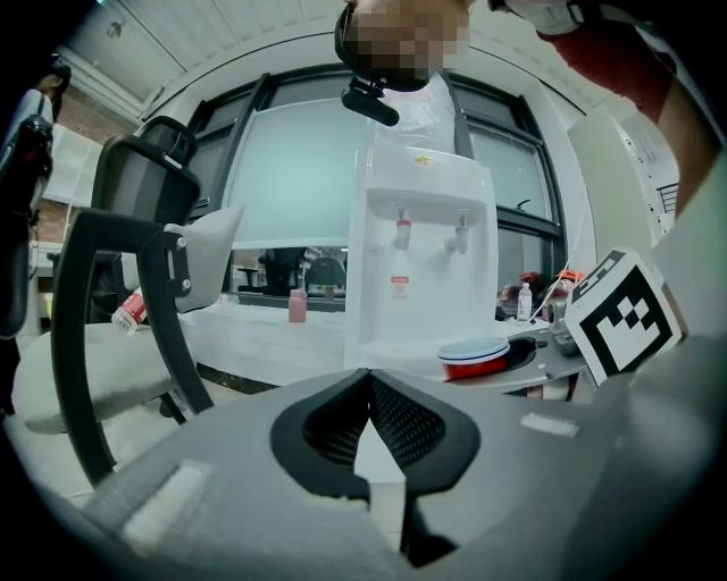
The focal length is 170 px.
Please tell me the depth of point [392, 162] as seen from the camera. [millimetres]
281 millimetres
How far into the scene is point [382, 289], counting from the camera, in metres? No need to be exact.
0.32 metres
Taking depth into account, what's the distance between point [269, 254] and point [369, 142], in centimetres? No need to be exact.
92 centimetres
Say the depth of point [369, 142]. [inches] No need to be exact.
15 inches
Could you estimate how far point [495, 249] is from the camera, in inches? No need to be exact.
11 inches
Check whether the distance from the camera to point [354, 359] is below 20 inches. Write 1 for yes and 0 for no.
1
